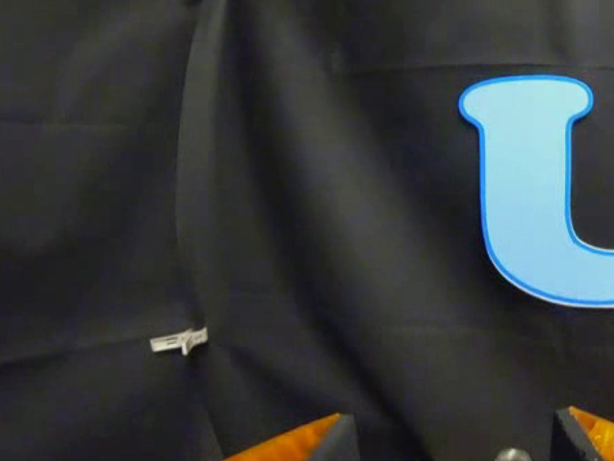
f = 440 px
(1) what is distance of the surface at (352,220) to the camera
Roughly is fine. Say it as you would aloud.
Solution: Sixty centimetres
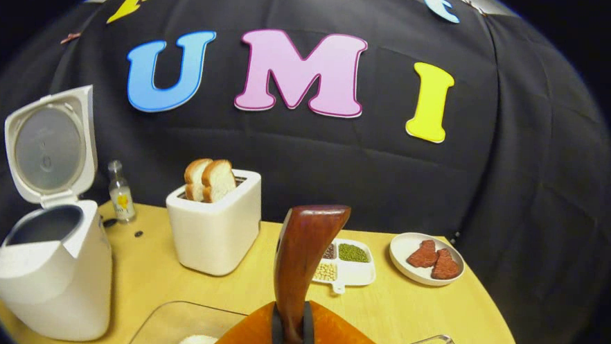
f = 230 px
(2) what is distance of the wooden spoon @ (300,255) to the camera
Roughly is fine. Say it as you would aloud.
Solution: Nine centimetres
